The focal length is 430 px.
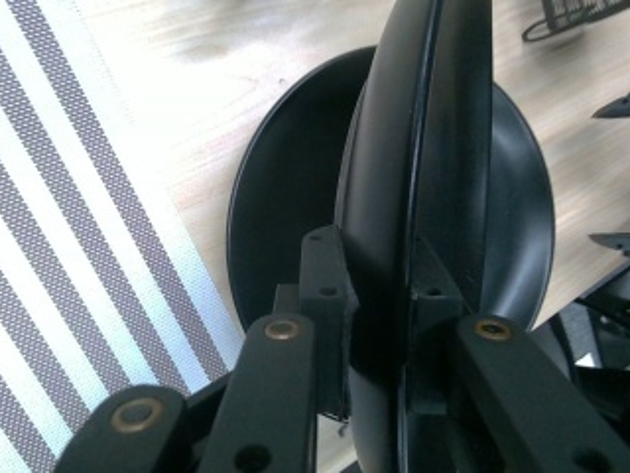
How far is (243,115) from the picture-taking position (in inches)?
9.23

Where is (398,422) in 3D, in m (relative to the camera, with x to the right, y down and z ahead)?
(0.016, 0.036, 0.082)

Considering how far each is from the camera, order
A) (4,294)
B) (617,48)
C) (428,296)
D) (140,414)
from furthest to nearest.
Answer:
(617,48) > (4,294) > (428,296) > (140,414)

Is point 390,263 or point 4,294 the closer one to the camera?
point 390,263

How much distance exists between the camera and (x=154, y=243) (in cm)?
22.2

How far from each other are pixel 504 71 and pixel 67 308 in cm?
31.2

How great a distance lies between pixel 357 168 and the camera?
3.94 inches

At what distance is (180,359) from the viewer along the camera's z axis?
23.1 centimetres

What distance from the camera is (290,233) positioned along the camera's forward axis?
0.231 meters

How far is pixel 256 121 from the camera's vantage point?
23.8 cm

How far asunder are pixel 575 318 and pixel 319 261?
1593 mm

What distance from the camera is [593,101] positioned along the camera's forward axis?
1.105 ft

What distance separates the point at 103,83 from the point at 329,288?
18.5 centimetres

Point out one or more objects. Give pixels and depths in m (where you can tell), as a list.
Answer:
- mat [20,215]: 0.199 m
- plate [414,178]

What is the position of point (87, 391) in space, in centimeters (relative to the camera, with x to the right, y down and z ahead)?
(-11.4, 7.8, 21.5)

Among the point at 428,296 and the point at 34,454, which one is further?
the point at 34,454

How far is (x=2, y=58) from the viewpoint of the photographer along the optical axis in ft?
0.632
